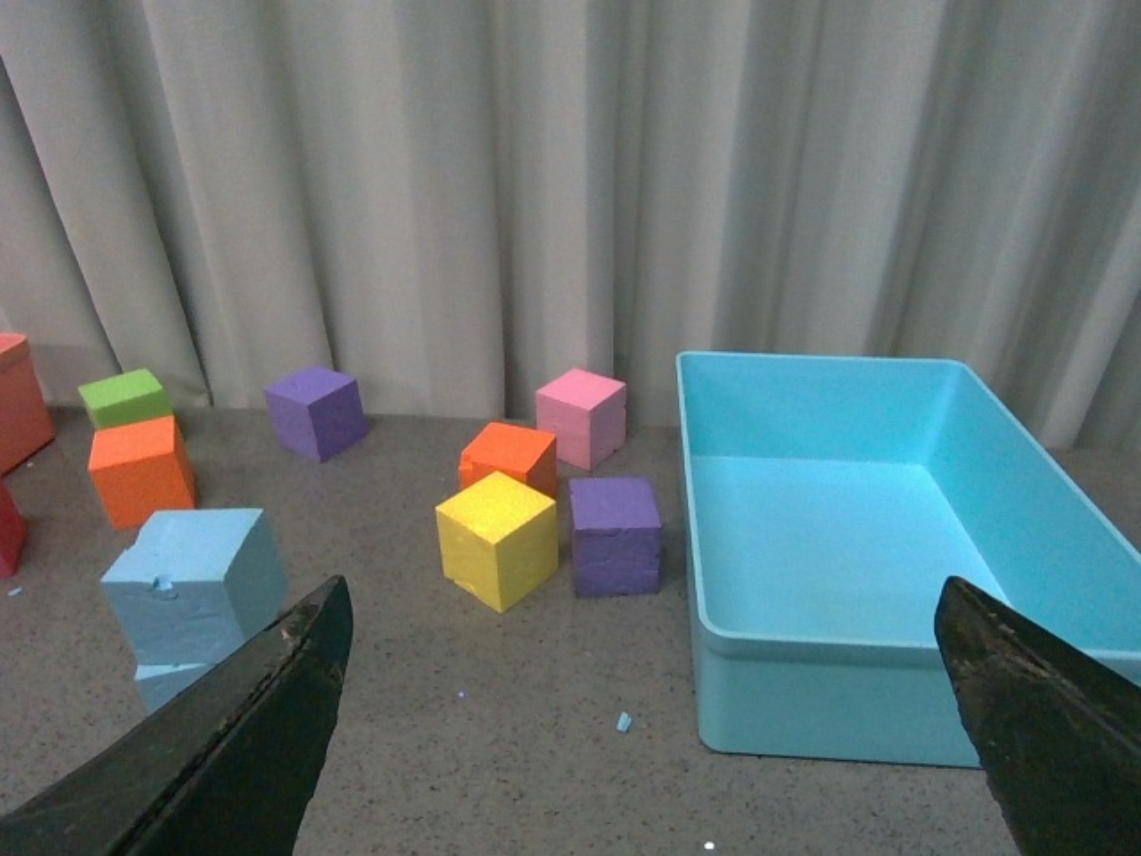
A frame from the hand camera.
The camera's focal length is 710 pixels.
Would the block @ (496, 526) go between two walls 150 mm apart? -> Yep.
